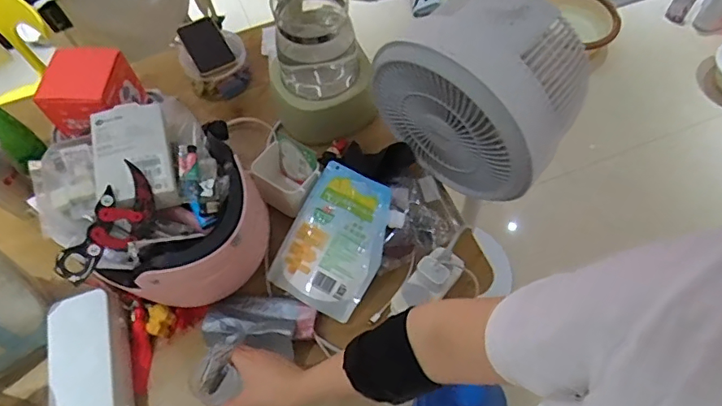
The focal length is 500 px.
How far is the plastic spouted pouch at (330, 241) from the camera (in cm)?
75.5
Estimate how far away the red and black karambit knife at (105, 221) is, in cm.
58.1
